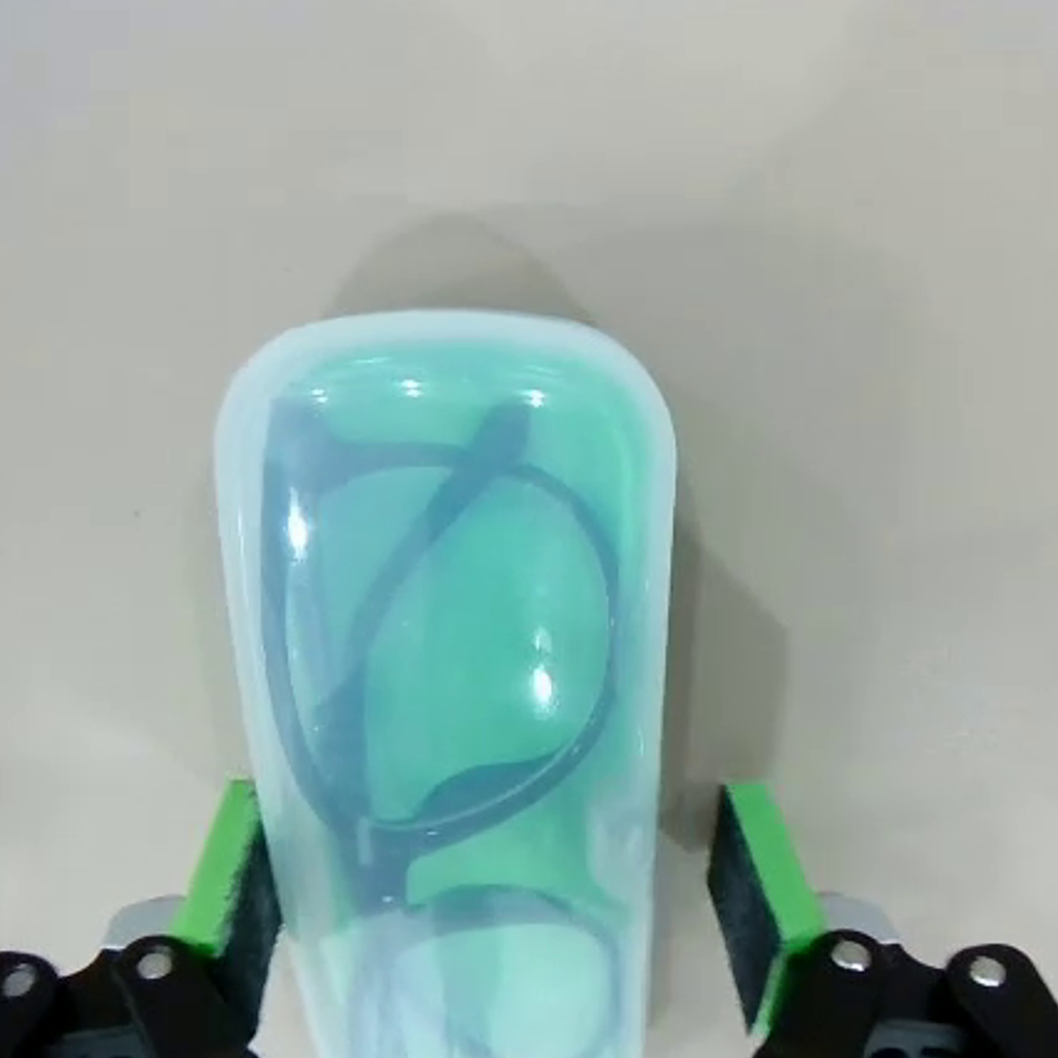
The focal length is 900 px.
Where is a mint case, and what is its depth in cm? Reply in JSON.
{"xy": [448, 691], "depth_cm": 12.1}
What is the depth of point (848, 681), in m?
0.147
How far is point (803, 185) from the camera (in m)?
0.121
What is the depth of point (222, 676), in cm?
15.0
